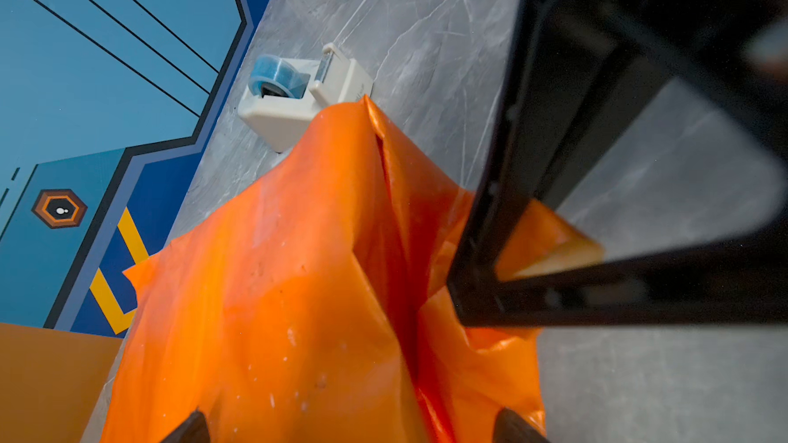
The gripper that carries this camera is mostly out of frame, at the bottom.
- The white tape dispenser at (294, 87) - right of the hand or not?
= no
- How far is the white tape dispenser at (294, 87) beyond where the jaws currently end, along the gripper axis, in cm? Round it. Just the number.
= 21
